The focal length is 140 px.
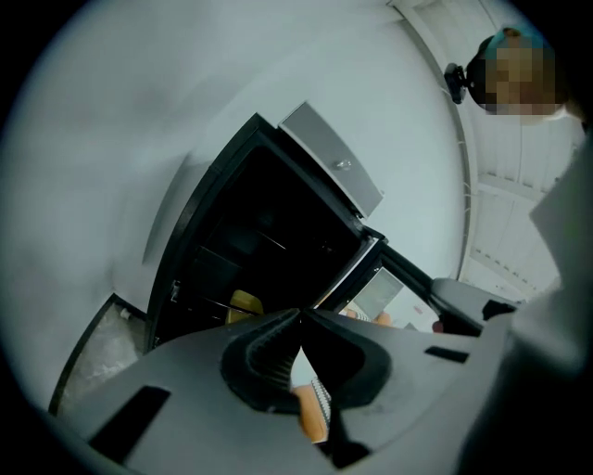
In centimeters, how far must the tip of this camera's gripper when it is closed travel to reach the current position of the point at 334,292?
23.2

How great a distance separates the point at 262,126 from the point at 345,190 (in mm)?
180

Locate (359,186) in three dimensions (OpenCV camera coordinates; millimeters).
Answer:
(122, -101, 253)

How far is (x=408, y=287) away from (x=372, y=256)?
0.11 m

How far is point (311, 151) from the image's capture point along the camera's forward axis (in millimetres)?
208

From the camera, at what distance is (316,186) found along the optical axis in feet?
0.81

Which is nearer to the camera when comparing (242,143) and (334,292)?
(242,143)

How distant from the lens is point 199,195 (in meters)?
0.19

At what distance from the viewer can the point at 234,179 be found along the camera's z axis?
21.3 centimetres

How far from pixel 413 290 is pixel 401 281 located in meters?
0.03

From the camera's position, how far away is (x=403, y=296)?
25.7 centimetres

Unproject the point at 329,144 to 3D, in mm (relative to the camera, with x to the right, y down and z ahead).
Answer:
(55, -160, 211)

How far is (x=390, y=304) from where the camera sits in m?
0.27

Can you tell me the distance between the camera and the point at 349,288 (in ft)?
0.99

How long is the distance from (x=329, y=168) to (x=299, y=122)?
90mm

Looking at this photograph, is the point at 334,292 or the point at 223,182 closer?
the point at 223,182

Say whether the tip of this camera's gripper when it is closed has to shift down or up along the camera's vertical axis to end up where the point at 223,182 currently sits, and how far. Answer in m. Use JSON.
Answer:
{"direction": "up", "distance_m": 0.138}

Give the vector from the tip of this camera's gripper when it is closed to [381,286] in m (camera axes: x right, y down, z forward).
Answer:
(0.188, 0.061, 0.177)

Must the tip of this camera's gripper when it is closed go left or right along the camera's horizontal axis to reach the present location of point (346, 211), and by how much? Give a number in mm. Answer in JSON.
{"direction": "right", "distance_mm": 96}

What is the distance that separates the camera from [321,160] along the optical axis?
0.714ft

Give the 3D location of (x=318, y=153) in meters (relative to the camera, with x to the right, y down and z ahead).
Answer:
(0.035, -0.140, 0.212)

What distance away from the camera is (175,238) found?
7.62 inches

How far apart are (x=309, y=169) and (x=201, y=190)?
0.18 meters

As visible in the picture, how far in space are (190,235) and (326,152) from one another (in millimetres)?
270
